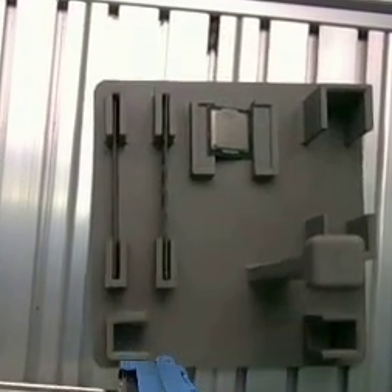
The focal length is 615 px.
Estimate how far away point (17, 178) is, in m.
0.464
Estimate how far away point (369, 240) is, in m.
0.429
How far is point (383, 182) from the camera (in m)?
0.477
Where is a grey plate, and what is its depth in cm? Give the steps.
Pixel: (233, 228)
Opposite edges: (230, 370), (234, 84)
Size in the image = sqrt((234 - 230)^2 + (370 - 84)^2) = 286 px
Real size ≈ 21.7 cm
Distance from the camera = focal length * real size / size in the image = 615 * 21.7 / 286 = 46.7 cm
